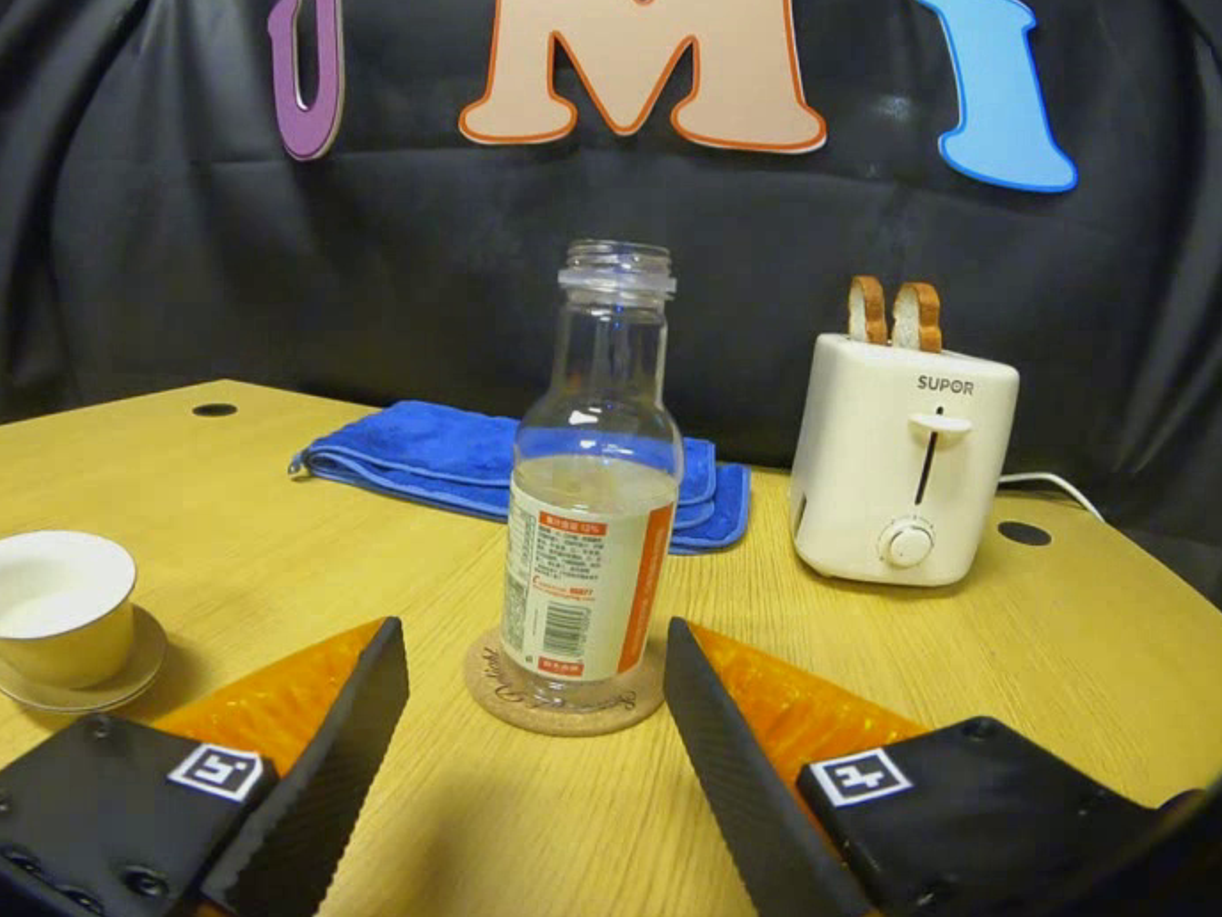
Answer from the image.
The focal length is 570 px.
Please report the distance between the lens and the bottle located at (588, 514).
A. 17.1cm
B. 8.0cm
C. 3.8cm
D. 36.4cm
A. 17.1cm
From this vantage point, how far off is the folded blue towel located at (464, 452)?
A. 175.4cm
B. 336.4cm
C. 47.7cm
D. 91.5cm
C. 47.7cm
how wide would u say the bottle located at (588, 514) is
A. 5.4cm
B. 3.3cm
A. 5.4cm
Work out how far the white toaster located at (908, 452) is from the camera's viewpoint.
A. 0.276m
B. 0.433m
A. 0.276m
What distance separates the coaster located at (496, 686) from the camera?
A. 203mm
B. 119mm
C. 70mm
A. 203mm
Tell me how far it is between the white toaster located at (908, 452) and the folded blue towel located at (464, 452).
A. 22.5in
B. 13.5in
B. 13.5in
